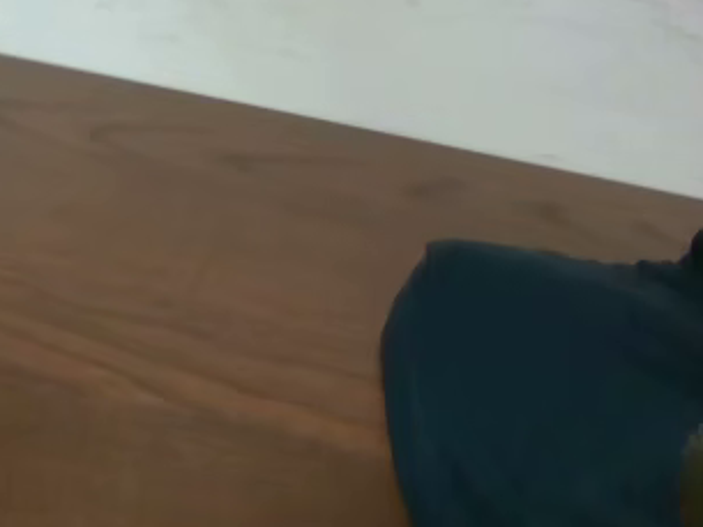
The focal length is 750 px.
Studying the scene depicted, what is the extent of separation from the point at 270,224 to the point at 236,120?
6.06 inches

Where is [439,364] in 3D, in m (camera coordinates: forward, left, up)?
(0.368, -0.042, -0.049)

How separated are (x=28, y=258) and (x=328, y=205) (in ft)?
0.623

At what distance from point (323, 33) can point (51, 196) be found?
24.9 centimetres

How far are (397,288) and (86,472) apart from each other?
0.200 meters

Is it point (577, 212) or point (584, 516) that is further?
point (577, 212)

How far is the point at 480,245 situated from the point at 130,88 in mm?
320

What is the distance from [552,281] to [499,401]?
0.104 metres

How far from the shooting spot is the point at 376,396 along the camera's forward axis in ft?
1.150

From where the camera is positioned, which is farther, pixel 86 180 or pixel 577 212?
pixel 577 212

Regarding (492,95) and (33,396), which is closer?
(33,396)

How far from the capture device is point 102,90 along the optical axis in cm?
58.4

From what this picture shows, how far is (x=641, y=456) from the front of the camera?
1.107 feet

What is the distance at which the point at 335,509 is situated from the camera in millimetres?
295

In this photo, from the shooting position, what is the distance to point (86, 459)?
0.961 feet

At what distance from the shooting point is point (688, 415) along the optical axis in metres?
0.367

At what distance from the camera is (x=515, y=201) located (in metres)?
0.542

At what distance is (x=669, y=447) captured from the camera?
13.61 inches

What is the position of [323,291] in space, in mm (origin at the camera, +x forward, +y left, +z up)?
(412, 16, -15)

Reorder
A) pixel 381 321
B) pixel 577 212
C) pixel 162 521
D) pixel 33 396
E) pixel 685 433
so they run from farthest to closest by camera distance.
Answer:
1. pixel 577 212
2. pixel 381 321
3. pixel 685 433
4. pixel 33 396
5. pixel 162 521

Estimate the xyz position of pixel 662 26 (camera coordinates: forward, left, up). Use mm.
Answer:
(541, -223, 171)

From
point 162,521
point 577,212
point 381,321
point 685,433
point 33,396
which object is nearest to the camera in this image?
point 162,521

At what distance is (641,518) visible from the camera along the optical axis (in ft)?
1.009
